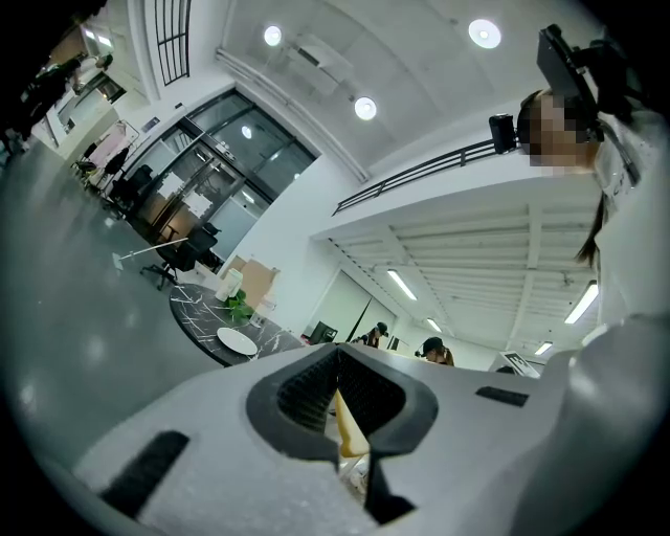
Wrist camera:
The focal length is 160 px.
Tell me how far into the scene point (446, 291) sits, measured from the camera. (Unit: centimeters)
Roughly 311 centimeters.
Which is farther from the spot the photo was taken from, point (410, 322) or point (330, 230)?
Point (410, 322).
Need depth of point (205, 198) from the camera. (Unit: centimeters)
Roughly 281 centimeters.
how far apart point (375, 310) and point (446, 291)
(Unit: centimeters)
Roughly 260 centimeters.
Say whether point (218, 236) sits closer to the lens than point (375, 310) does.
Yes.
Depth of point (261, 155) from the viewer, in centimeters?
Roughly 340 centimeters.
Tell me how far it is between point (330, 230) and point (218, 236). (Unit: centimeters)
Roughly 255 centimeters.
